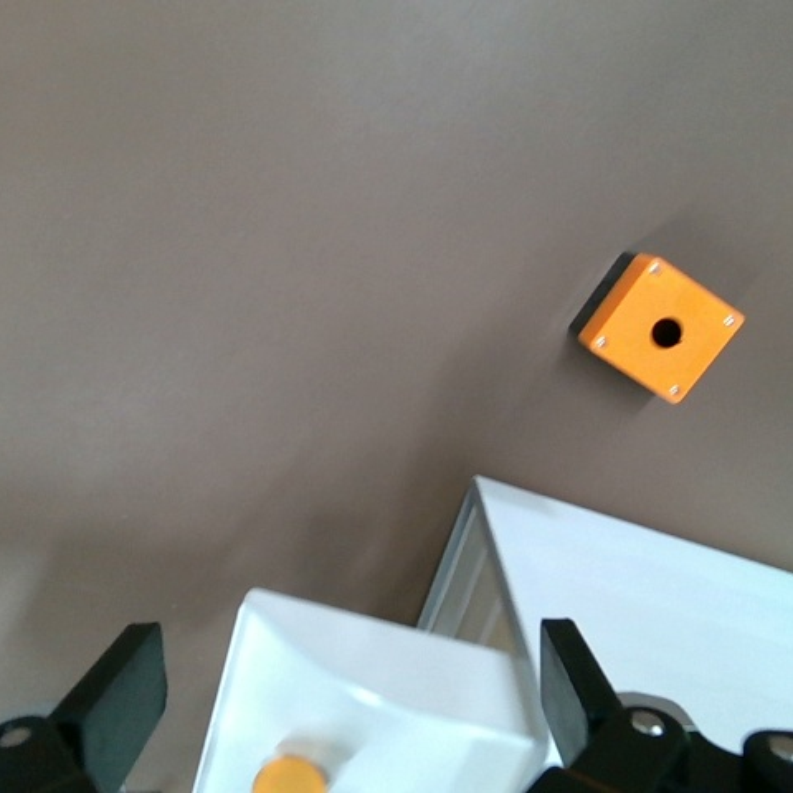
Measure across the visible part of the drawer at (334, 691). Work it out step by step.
Real span ≈ 15.3 cm
Edge pixels: (218, 691), (519, 691)
Span in the image = 519 - 218 = 301 px
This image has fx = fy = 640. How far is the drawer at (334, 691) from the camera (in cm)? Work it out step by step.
Distance = focal length · real span / span in the image = 640 · 15.3 / 301 = 32.5 cm
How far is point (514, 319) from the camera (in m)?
0.489
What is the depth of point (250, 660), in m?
0.320
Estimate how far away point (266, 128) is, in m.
0.452
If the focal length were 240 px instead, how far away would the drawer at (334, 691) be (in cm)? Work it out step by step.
Distance = focal length · real span / span in the image = 240 · 15.3 / 301 = 12.2 cm
